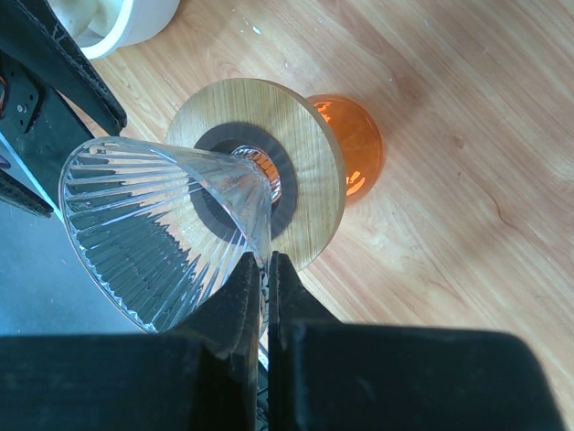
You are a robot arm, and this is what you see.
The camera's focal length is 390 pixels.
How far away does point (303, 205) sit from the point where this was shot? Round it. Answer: Close to 17 centimeters.
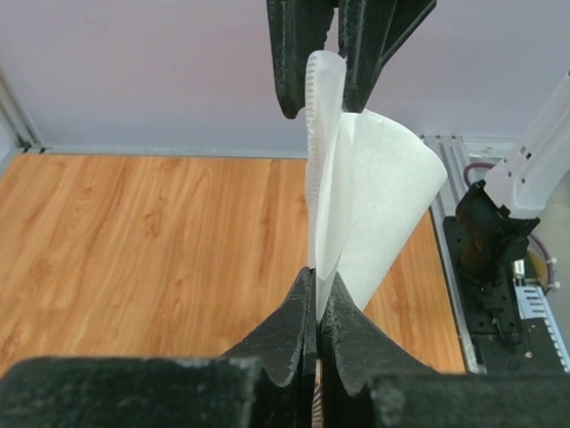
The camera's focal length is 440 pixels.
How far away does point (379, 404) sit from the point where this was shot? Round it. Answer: Close to 3 centimeters.
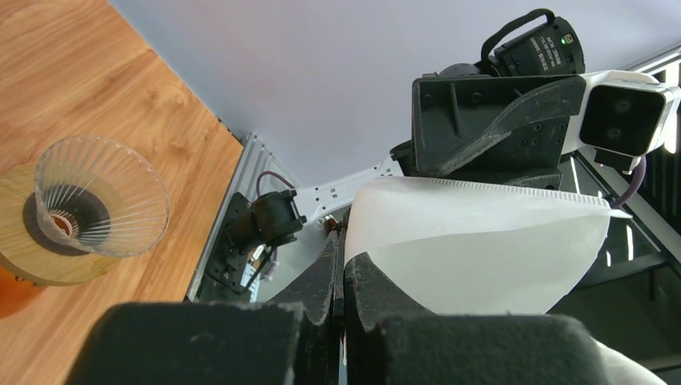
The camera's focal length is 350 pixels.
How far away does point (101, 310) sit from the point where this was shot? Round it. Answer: Close to 40 centimeters.
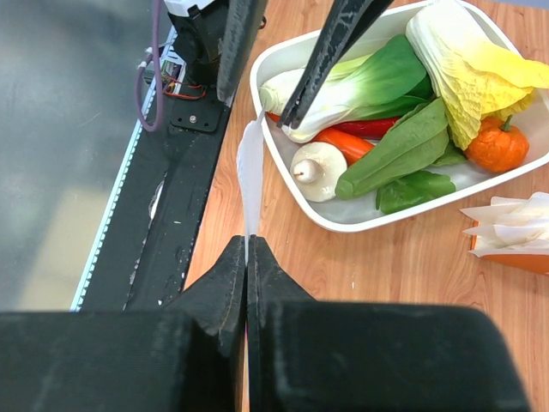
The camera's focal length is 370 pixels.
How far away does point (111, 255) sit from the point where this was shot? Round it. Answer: Close to 47 centimeters.
